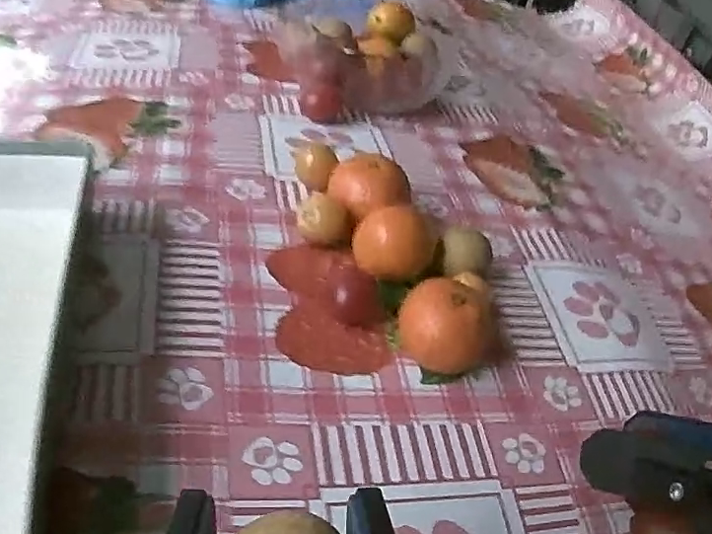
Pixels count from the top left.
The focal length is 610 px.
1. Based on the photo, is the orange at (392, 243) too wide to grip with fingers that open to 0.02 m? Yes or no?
Yes.
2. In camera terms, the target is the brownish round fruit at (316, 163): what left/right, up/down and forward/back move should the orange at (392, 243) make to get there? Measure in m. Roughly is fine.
0.03 m to the left, 0.05 m up, 0.05 m forward.
